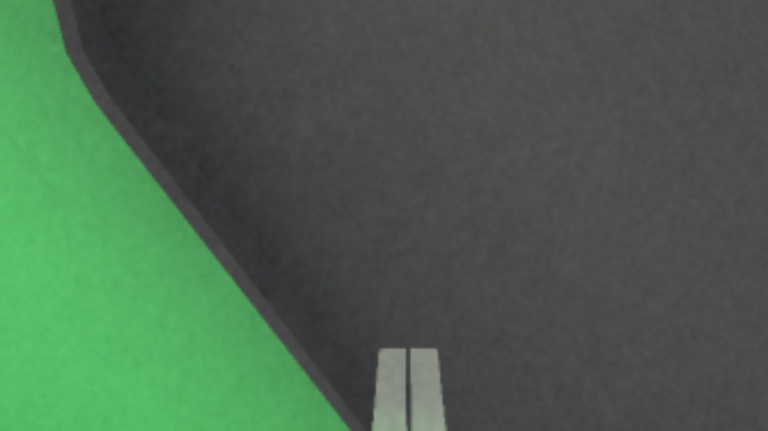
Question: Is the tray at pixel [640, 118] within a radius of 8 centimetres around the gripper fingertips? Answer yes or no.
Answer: no

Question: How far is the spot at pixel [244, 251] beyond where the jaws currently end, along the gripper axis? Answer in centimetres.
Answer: 9.4 centimetres

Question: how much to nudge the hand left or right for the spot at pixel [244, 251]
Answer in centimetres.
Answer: 4.0 centimetres to the left

